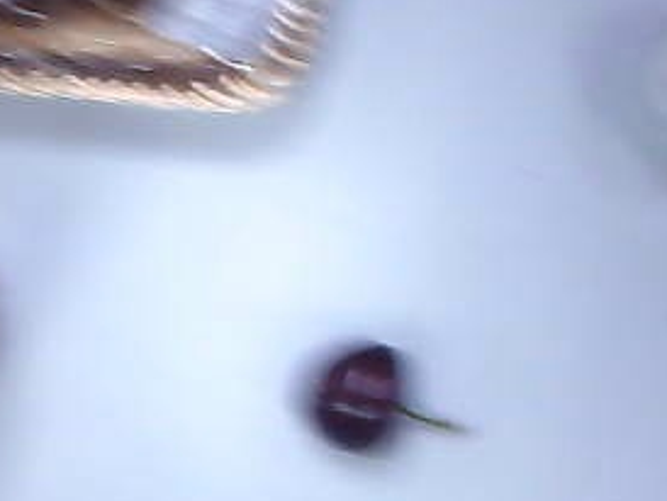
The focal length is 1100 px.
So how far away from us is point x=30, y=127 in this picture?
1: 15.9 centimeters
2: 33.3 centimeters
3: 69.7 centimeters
2
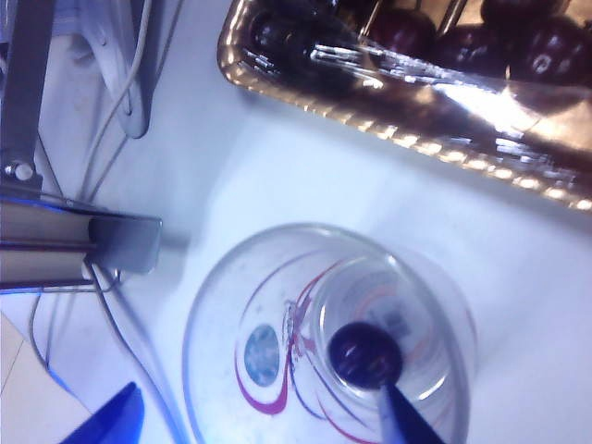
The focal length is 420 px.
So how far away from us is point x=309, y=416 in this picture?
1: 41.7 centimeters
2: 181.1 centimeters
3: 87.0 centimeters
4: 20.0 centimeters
4
